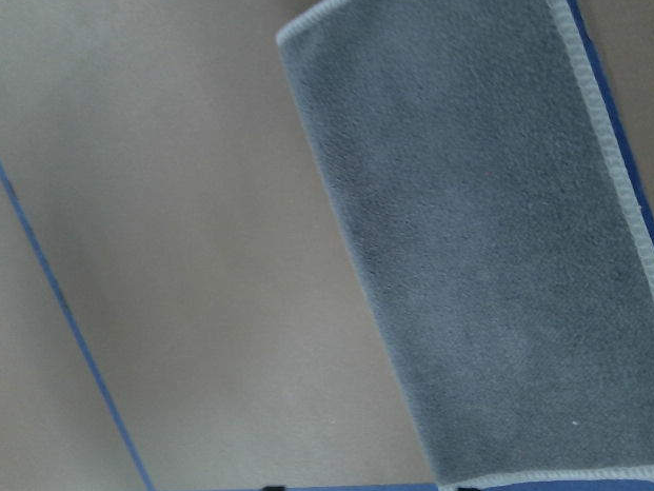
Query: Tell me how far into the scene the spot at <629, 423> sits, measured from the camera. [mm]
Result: 226 mm
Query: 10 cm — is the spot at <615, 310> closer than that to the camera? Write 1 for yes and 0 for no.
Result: 0
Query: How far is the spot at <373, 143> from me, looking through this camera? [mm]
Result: 253 mm
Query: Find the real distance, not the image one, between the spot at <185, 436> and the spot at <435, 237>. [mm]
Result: 278 mm
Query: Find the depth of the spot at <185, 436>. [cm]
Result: 39.8 cm
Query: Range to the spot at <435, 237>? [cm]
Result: 24.8 cm
